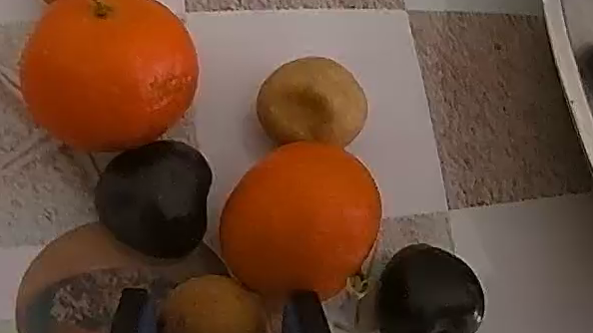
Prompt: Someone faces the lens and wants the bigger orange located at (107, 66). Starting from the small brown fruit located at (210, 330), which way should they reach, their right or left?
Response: right

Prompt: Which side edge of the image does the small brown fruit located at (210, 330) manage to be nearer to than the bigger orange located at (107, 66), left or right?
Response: right

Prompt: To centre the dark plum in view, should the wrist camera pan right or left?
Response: left

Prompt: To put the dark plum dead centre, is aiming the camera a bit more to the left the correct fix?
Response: yes

